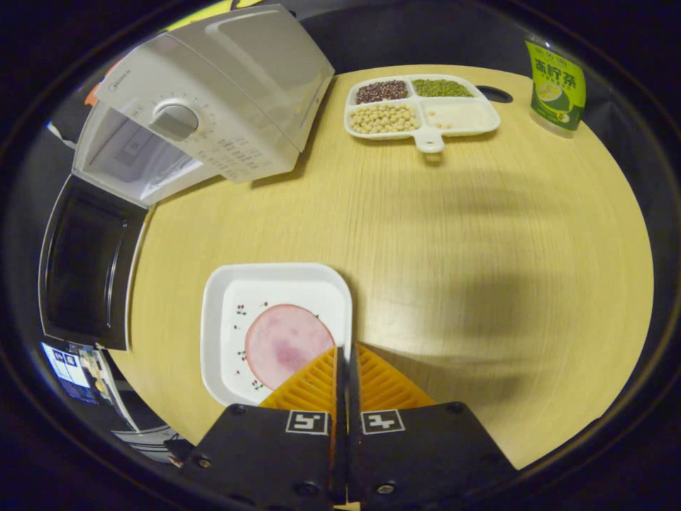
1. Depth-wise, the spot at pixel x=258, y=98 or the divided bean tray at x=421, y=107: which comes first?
spot at pixel x=258, y=98
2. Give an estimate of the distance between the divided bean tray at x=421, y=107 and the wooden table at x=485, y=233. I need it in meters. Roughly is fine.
0.16
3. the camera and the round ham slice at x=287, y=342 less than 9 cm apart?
no
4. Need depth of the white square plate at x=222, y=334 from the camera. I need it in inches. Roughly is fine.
7
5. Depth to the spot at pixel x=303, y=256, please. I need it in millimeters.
184
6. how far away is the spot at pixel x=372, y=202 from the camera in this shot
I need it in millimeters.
176
